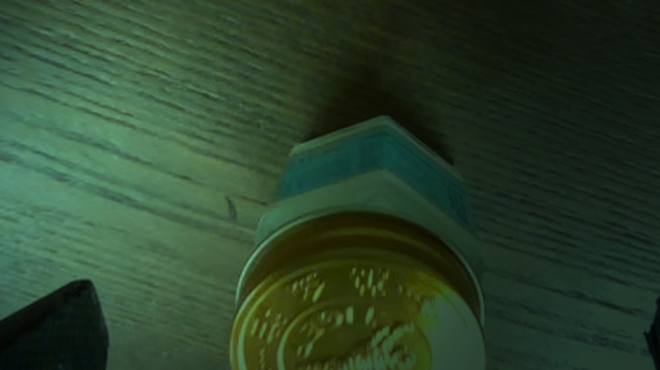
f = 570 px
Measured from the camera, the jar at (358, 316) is 0.083 m away.
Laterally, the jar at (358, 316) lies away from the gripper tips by 0.003 m to the left.
